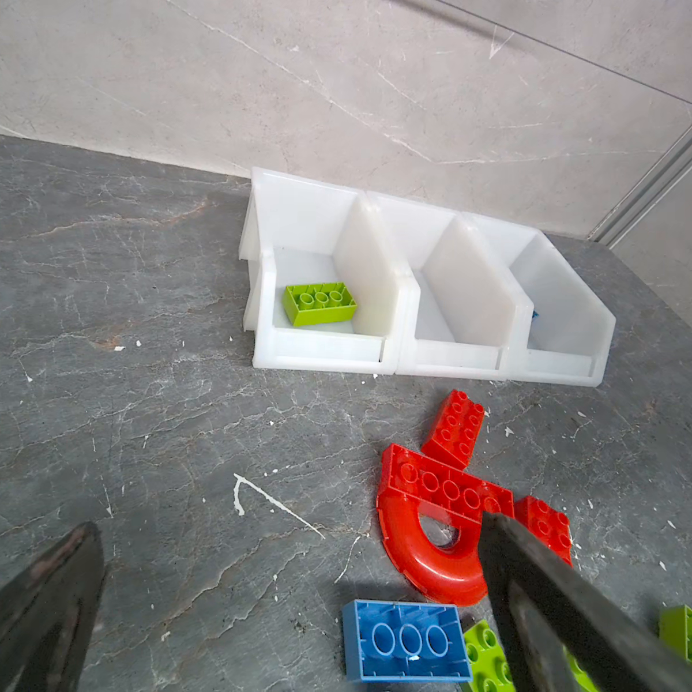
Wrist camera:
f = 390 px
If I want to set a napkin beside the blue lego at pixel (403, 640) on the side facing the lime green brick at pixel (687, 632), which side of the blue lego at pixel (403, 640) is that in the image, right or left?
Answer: right
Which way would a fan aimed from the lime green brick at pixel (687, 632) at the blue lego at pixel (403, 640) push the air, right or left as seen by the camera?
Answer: left
